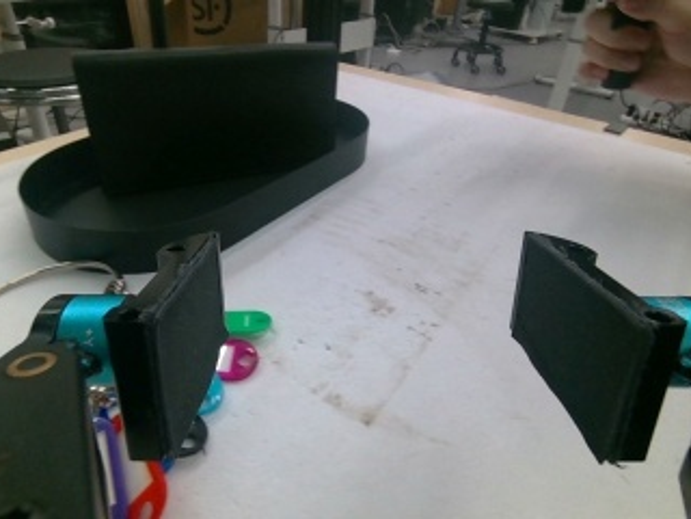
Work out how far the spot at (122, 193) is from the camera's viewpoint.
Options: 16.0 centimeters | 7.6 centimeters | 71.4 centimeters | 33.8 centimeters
33.8 centimeters
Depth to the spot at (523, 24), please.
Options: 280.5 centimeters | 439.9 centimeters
439.9 centimeters
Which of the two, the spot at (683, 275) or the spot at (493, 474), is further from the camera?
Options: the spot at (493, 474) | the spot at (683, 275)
the spot at (683, 275)
